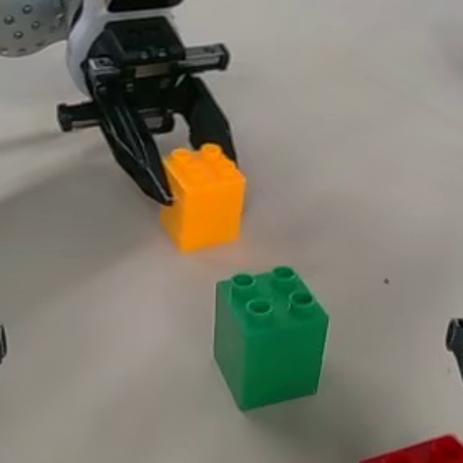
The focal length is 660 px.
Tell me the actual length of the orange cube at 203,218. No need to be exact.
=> about 2 in
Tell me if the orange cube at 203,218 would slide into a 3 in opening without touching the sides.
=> yes
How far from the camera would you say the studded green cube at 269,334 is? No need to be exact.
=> about 9 in
